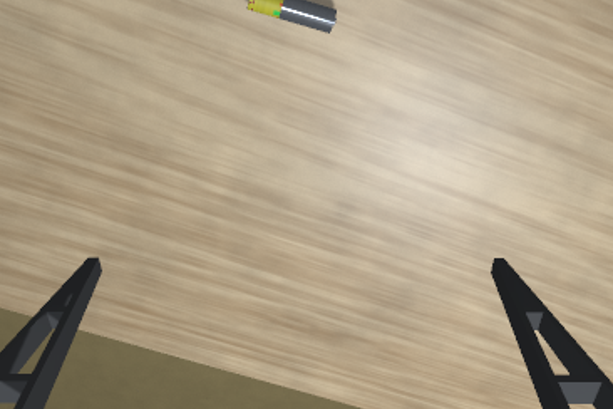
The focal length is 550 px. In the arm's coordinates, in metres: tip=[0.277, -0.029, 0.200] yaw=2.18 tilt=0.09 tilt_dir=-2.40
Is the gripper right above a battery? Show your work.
Battery: pixel (292, 9)
Going straight down, the gripper lands at: (307, 37)
Offset right in the picture ≈ -0.009 m
Offset up in the picture ≈ 0.021 m
Picture right, in the arm's axes = (cos(yaw), sin(yaw)) = (cos(2.18), sin(2.18)) = (-0.572, 0.820)
Picture up, in the arm's axes = (-sin(yaw), cos(yaw)) = (-0.820, -0.572)
Move = offset right · picture right + offset up · picture up = -0.009 · (-0.572, 0.820) + 0.021 · (-0.820, -0.572) = (-0.012, -0.019) m
Target = tip + move = (0.277, -0.029) + (-0.012, -0.019) = (0.265, -0.048) m
Distance to move = √((-0.012)² + (-0.019)²) = 0.022 m
Lined up (within 0.02 m)? 0.022 ≥ 0.02, so no
